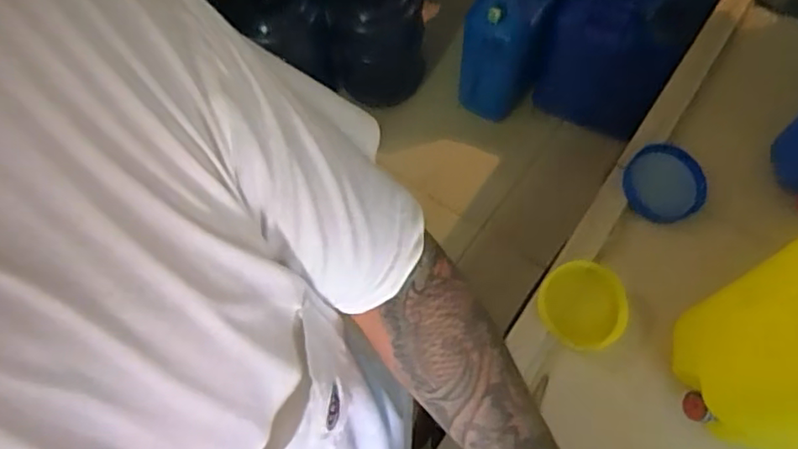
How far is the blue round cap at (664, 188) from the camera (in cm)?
89.3
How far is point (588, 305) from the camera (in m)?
0.811
